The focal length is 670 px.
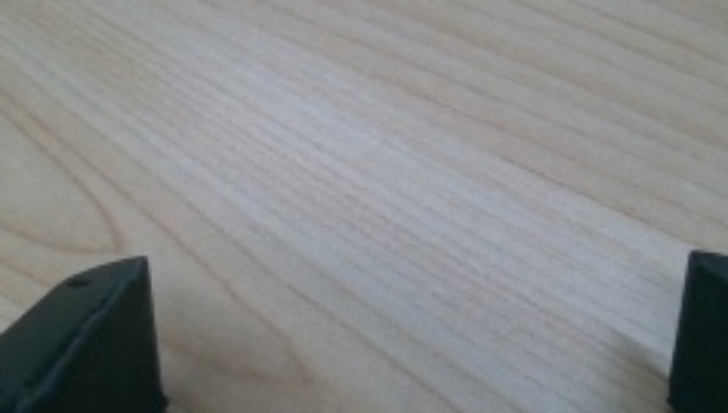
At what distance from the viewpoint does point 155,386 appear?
0.318 ft

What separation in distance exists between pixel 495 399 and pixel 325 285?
0.108ft

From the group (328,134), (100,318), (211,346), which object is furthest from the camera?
(328,134)

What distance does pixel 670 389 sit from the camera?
0.101m

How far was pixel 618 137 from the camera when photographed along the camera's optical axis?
12.9 cm

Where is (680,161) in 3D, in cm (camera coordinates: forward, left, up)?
(12.6, -5.9, 0.8)

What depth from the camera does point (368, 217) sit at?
0.388 feet

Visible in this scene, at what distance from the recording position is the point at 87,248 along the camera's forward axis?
4.50 inches

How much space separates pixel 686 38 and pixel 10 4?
145 mm

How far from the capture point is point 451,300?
11.0 centimetres

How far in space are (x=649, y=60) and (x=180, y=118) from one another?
0.096 m

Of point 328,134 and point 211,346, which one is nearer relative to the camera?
point 211,346

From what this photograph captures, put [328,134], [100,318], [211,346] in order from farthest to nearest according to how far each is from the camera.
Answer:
1. [328,134]
2. [211,346]
3. [100,318]

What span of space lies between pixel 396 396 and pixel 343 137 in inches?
1.99

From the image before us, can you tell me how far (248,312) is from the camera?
4.27 inches

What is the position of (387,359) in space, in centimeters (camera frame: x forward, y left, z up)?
(10.4, -0.4, -2.4)

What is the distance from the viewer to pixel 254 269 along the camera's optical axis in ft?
0.369

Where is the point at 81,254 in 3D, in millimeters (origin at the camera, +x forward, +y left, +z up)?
(114, 48, -8)

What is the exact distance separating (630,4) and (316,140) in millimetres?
77

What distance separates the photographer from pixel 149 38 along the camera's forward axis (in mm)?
141

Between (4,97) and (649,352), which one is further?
(4,97)

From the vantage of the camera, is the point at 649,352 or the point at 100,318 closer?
the point at 100,318

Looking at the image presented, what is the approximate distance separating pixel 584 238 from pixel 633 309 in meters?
0.015
